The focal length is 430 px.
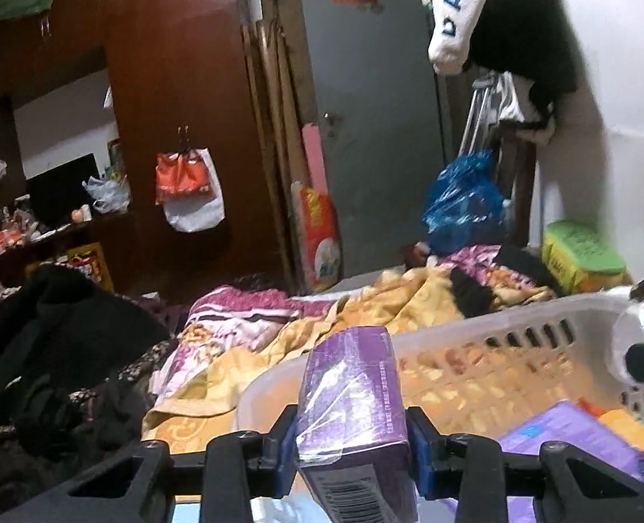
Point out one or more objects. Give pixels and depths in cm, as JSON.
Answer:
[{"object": "purple box", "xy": [353, 429], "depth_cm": 12.5}]

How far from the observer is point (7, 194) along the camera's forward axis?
7.628ft

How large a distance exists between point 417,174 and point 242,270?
46.32 inches

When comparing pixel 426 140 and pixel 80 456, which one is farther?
pixel 426 140

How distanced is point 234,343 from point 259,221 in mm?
1305

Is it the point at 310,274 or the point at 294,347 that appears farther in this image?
the point at 310,274

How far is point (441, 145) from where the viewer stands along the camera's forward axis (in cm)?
248.4

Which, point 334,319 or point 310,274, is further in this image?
point 310,274

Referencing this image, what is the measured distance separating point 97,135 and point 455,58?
2.409 m

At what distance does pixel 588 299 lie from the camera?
268 millimetres

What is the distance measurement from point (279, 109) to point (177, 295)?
3.987ft

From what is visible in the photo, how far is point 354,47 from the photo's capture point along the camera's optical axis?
2260 mm

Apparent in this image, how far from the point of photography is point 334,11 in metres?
2.182

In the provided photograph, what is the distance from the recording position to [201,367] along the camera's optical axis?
0.910m

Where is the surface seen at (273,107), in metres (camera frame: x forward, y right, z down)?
(2.358, -0.287, -0.896)

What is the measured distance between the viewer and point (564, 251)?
1.019 meters

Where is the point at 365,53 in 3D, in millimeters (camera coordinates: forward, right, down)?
(2273, 228, -1223)

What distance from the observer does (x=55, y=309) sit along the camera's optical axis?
1014 mm
